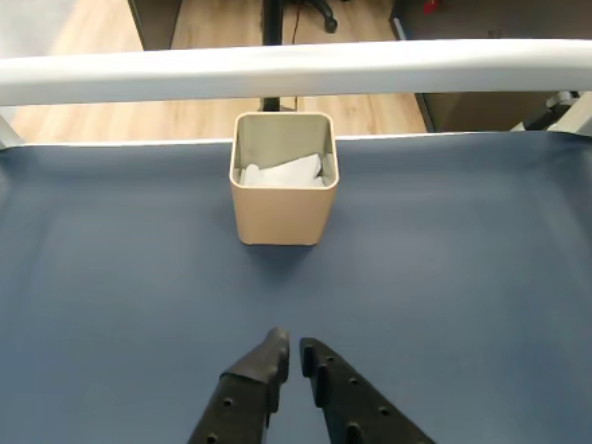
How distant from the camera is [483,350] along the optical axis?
0.863 feet

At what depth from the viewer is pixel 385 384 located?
243mm

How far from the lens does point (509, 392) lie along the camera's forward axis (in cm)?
25.1

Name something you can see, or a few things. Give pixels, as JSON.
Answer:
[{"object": "pale metal rail", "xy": [279, 65]}]

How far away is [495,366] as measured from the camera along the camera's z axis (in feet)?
0.849
